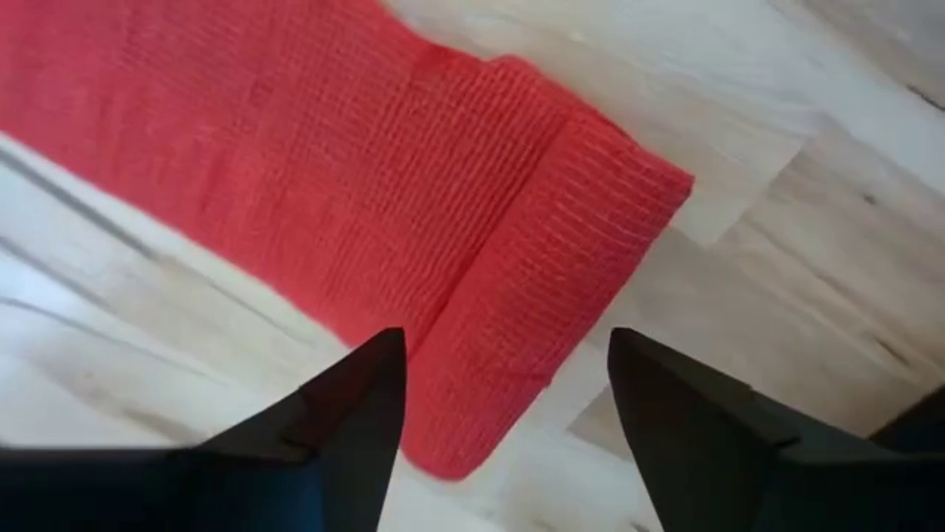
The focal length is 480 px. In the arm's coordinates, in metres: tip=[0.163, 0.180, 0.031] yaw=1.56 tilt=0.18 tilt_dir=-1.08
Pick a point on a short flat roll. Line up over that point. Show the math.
Short flat roll: at (547, 281)
Going straight down, the gripper lands at: (519, 323)
Offset right in the image ~ 0.007 m
Offset up in the image ~ 0.011 m
Image right, in the arm's axes = (cos(yaw), sin(yaw)) = (cos(1.56), sin(1.56)) = (0.011, 1.000)
Image up, in the arm's axes = (-sin(yaw), cos(yaw)) = (-1.000, 0.011)
Move = offset right * image right + offset up * image up = 0.007 * (0.011, 1.000) + 0.011 * (-1.000, 0.011) = (-0.011, 0.007) m
Target = tip + move = (0.163, 0.180) + (-0.011, 0.007) = (0.152, 0.187) m
Distance to move = sqrt((-0.011)**2 + 0.007**2) = 0.013 m
Lined up before the move (within 0.02 m)? 0.013 < 0.02, so yes
